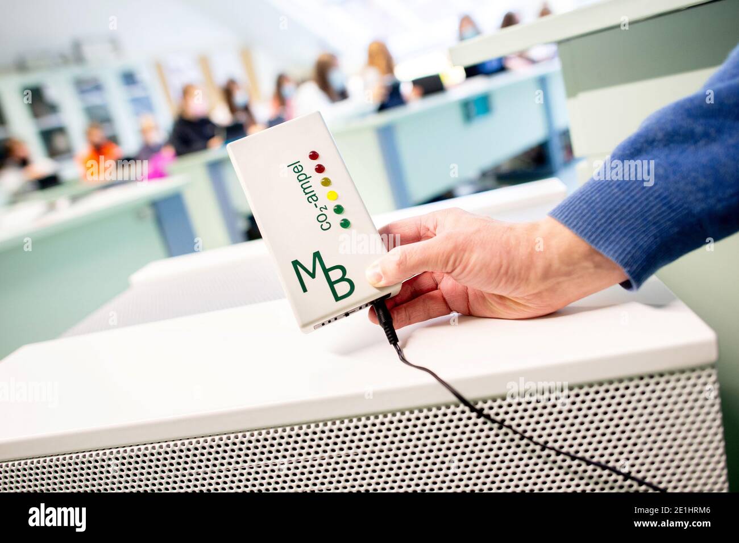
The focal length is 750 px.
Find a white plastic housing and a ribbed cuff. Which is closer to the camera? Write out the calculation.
White plastic housing: pixel (310, 219), depth ≈ 50.9 cm
Ribbed cuff: pixel (618, 224), depth ≈ 45.6 cm
Comparison: 45.6 < 50.9
Closer to the camera: ribbed cuff
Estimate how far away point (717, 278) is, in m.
0.702
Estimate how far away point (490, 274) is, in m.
0.479
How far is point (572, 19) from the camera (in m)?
0.701
